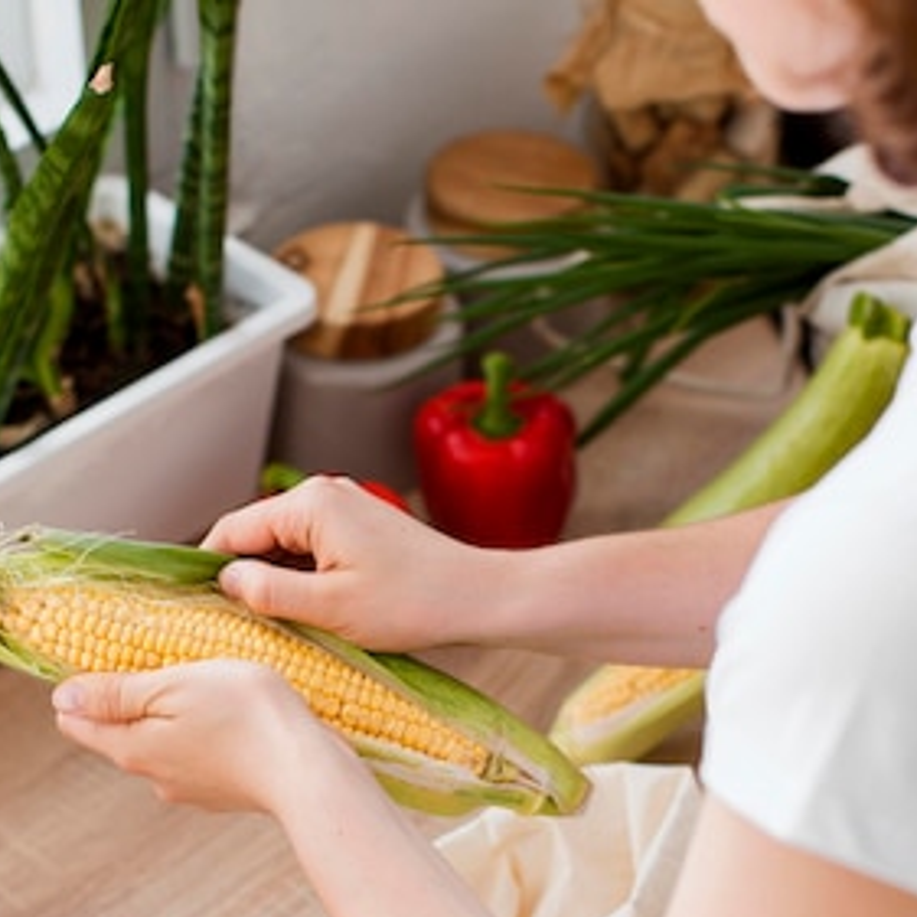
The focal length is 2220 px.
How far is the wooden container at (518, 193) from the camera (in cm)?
152.1
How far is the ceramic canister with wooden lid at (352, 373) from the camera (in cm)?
142.9
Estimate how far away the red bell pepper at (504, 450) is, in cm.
137.8
